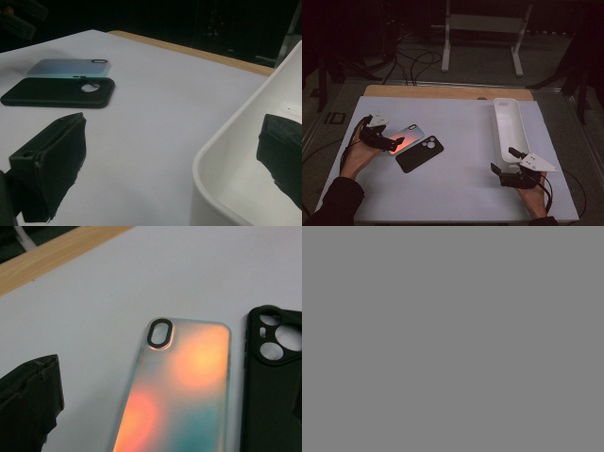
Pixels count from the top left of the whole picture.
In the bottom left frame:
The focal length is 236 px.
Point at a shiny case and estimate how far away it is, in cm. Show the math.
Location: (176, 399)
Edges: (125, 400), (226, 408)
Span in the image = sqrt((226 - 125)^2 + (408 - 400)^2) = 101 px
True span: about 7.6 cm
Depth = focal length * true span / span in the image = 236 * 7.6 / 101 = 17.8 cm
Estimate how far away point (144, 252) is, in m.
0.28
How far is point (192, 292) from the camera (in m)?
0.24
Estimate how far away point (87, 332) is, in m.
0.22
